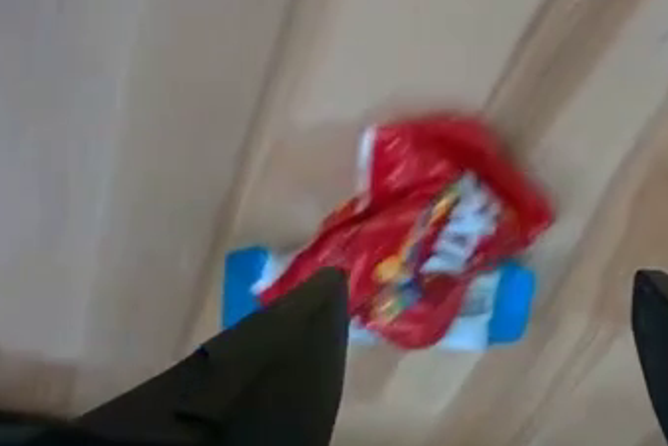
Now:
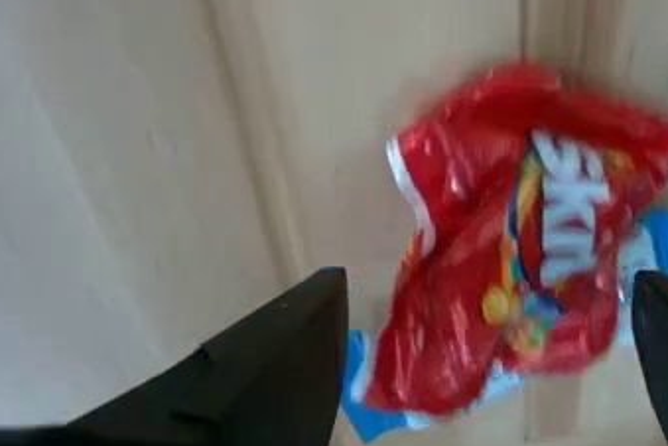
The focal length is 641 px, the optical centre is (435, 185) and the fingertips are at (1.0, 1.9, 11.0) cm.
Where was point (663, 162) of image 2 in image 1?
[533, 231]
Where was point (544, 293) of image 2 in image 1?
[417, 279]
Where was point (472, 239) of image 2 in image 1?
[392, 218]
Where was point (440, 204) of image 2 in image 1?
[381, 185]
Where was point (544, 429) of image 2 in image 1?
[354, 388]
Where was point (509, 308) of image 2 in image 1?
[391, 278]
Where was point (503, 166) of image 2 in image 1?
[435, 181]
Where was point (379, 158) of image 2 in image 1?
[352, 135]
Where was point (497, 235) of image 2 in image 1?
[410, 223]
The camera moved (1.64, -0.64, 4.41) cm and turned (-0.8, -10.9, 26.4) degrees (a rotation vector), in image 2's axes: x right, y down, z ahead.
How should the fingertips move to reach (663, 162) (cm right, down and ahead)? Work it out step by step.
In image 1: (533, 231)
Lens distortion: small
With the camera's turn undone = (533, 231) rotated by (0.8, 10.9, -26.4) degrees = (668, 145)
Disparity in y = 145 - 162 = -17 px
Pixels from centre = 145 - 185 = -40 px
Depth = (focal length × move down - pixels from centre × move ahead) / disparity = (641 × (-0.64) - (-40) × 4.41) / (-17) = (-410.24 - (-176.4)) / (-17) = -233.84 / (-17) = 13.8 cm
Right of the camera = (x - centre x) × depth / focal length = (663 - 435) × 13.8 / 641 = 4.9 cm
Down from the camera = (y - centre y) × depth / focal length = (162 - 185) × 13.8 / 641 = -0.5 cm
Offset = (right, down, depth) - fingertips = (4.9, -0.5, 13.8) - (1.0, 1.9, 11.0) = (3.9, -2.4, 2.8) cm
Is that point where the fingertips would close? no
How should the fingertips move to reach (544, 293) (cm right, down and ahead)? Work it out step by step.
In image 1: (417, 279)
Lens distortion: small
With the camera's turn undone = (417, 279) rotated by (0.8, 10.9, -26.4) degrees = (578, 242)
Disparity in y = 242 - 293 = -51 px
Pixels from centre = 242 - 185 = 57 px
Depth = (focal length × move down - pixels from centre × move ahead) / disparity = (641 × (-0.64) - 57 × 4.41) / (-51) = (-410.24 - 251.37) / (-51) = -661.61 / (-51) = 13.0 cm
Right of the camera = (x - centre x) × depth / focal length = (544 - 435) × 13.0 / 641 = 2.2 cm
Down from the camera = (y - centre y) × depth / focal length = (293 - 185) × 13.0 / 641 = 2.2 cm
Offset = (right, down, depth) - fingertips = (2.2, 2.2, 13.0) - (1.0, 1.9, 11.0) = (1.2, 0.3, 2.0) cm
Is that point where the fingertips would close? no
